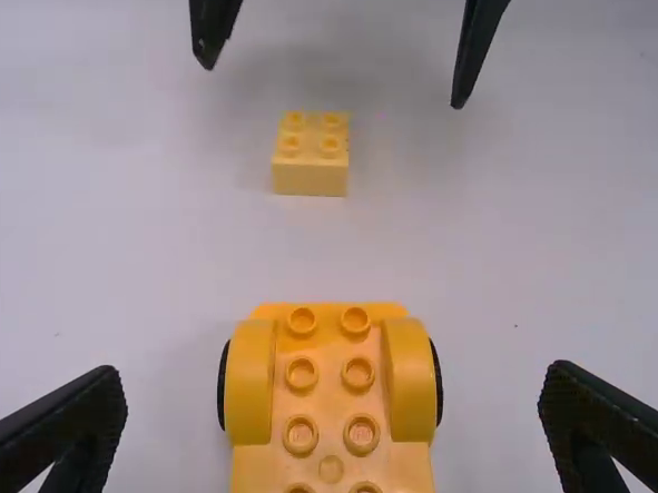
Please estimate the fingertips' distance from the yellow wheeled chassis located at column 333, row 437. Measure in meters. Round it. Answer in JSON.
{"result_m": 0.03}
